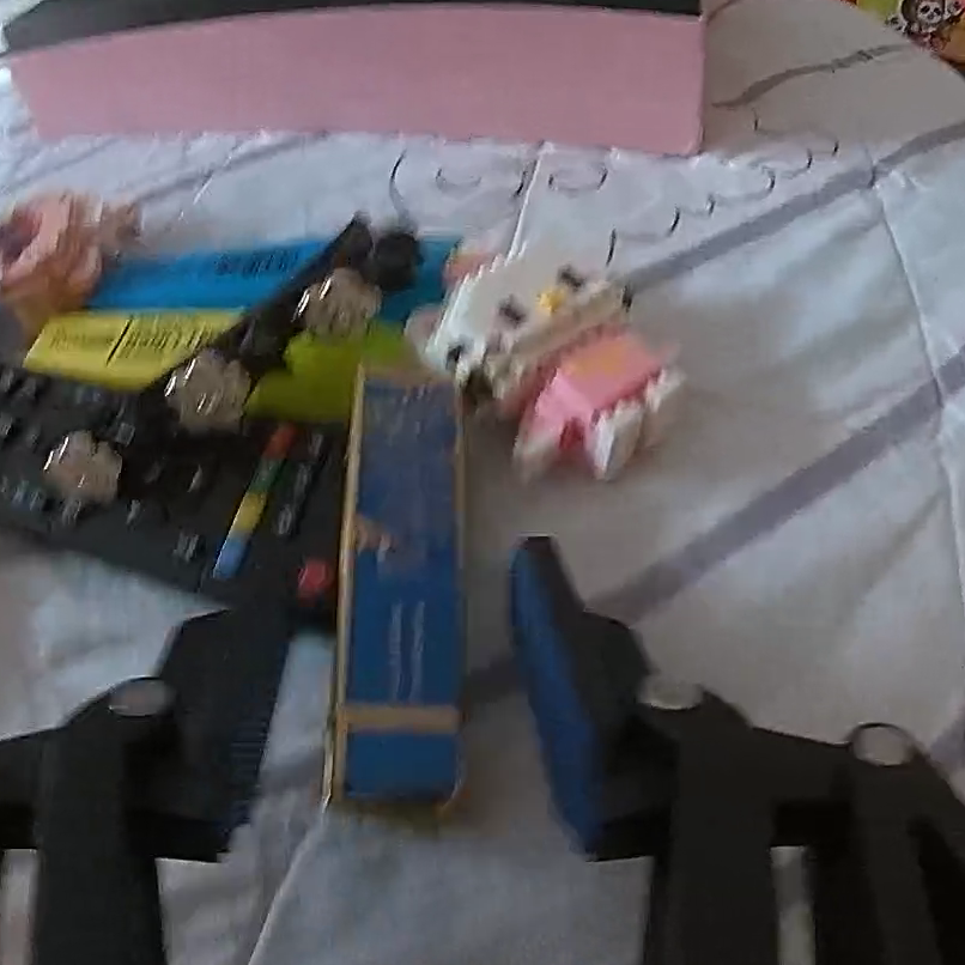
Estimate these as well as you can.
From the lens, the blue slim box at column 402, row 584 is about 11 cm away.
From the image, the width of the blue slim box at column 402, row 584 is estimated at 2 cm.
